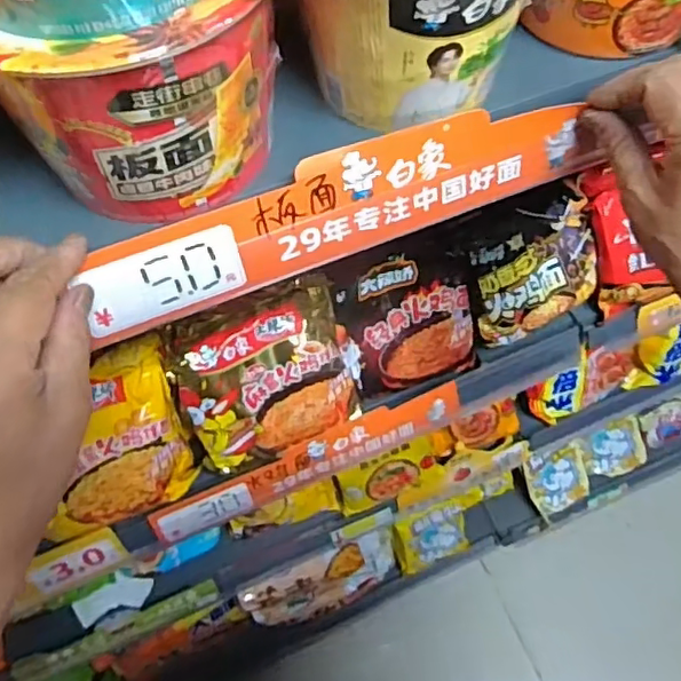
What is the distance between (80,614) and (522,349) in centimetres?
64.9

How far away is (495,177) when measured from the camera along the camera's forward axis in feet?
1.16

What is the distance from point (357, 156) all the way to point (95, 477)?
37.3 cm

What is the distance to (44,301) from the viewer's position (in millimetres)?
263

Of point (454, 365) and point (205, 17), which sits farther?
point (454, 365)

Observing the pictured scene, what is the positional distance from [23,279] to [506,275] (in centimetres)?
44.8

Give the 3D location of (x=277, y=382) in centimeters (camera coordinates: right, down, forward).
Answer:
(-5.3, 3.0, 57.7)

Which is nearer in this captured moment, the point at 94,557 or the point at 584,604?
the point at 94,557

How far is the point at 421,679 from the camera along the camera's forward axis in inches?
61.07

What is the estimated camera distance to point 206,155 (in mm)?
285

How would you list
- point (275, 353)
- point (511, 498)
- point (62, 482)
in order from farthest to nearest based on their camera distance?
point (511, 498) > point (275, 353) > point (62, 482)

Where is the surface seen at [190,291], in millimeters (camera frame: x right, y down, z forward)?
(-75, -27, 333)

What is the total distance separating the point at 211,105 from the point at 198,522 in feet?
1.53

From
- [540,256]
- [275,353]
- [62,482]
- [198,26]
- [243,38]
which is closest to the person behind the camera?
[198,26]

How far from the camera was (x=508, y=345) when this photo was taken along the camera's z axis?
2.169ft

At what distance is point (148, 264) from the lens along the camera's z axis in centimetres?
31.5

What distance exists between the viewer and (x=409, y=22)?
0.27 meters

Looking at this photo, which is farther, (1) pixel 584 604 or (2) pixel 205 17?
(1) pixel 584 604

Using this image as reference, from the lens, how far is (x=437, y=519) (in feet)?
4.08

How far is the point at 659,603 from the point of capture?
1384 millimetres

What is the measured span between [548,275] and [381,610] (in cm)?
113.7

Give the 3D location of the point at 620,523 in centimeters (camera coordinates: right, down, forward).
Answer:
(55.7, 34.5, 141.1)

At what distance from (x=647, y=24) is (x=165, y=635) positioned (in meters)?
1.10
